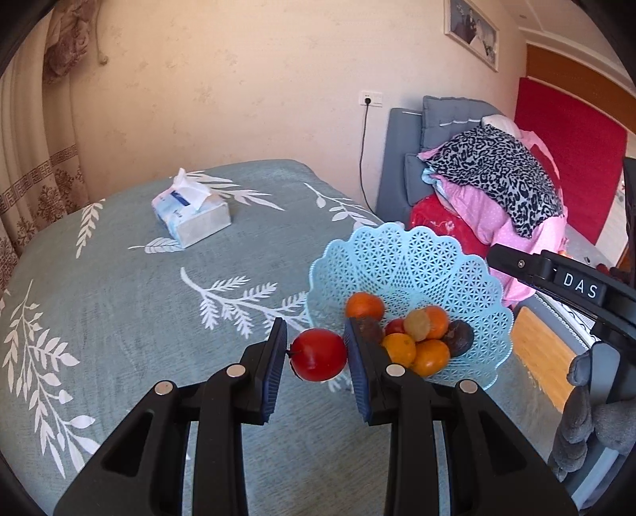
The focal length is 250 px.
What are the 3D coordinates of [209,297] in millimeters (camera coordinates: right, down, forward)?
(-122, 41, 262)

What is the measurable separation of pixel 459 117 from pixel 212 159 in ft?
5.112

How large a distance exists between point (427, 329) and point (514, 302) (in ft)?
3.660

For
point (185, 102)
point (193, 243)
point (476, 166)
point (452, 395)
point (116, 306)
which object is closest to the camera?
point (452, 395)

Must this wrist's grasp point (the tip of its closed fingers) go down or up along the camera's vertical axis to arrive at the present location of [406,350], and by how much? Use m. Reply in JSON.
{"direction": "down", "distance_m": 0.038}

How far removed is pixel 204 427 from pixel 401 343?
17.1 centimetres

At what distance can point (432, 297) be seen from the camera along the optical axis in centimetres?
27.2

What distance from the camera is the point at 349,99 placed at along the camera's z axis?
112.7cm

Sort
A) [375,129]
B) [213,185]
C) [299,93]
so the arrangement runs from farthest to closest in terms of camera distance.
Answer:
[375,129]
[299,93]
[213,185]

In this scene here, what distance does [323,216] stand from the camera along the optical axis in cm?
40.2

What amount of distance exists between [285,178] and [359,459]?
1.633ft

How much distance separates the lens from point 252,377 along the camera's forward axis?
0.074 meters

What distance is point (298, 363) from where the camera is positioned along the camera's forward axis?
104mm

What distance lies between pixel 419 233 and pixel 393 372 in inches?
9.61

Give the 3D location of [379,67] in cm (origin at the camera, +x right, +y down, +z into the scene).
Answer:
(37.4, -113.4, 105.3)

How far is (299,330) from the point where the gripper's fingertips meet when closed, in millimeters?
120

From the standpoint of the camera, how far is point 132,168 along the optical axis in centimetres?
79.5

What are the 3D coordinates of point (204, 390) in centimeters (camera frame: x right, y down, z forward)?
(-3.4, 4.0, 6.2)

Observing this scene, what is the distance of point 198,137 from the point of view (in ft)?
2.930

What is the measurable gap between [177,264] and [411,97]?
1.690 m

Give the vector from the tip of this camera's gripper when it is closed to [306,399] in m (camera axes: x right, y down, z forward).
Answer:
(-0.008, 0.084, 0.058)

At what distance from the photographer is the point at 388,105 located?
1.252 metres

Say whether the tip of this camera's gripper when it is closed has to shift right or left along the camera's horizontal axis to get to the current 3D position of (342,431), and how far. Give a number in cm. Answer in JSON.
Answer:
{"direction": "right", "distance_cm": 2.2}

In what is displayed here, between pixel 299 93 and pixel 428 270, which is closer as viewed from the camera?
pixel 428 270

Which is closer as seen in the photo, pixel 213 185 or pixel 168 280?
pixel 168 280

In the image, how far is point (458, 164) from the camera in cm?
117.6

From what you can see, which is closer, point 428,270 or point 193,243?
point 428,270
